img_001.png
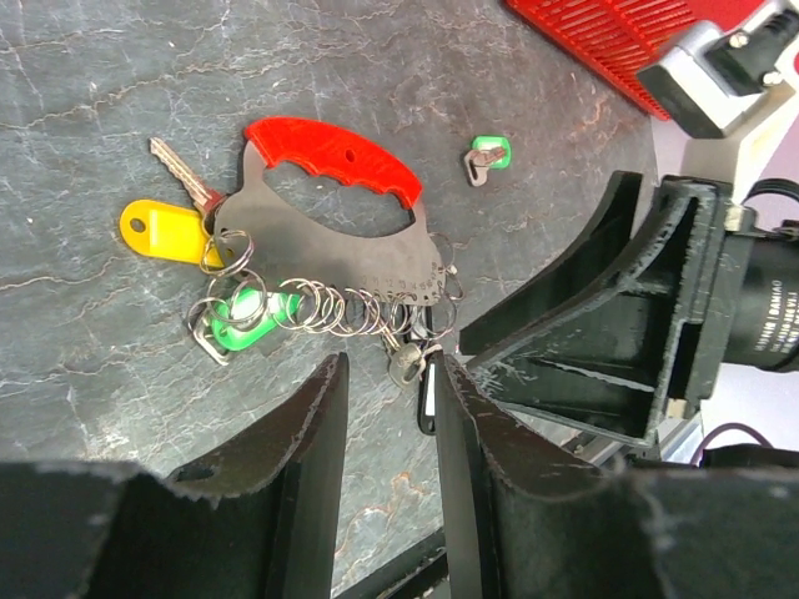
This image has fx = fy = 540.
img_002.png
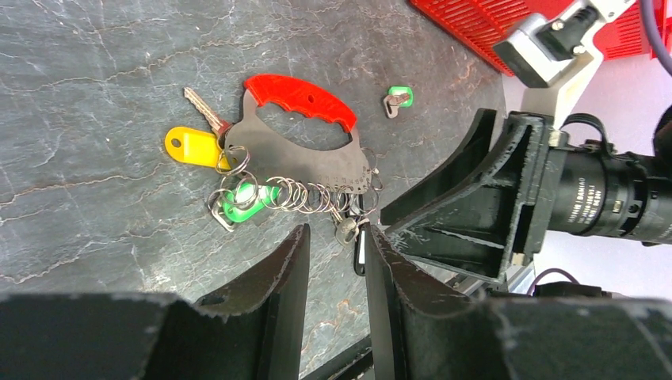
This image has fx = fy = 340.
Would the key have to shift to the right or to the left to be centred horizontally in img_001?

right

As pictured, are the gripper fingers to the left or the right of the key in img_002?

right

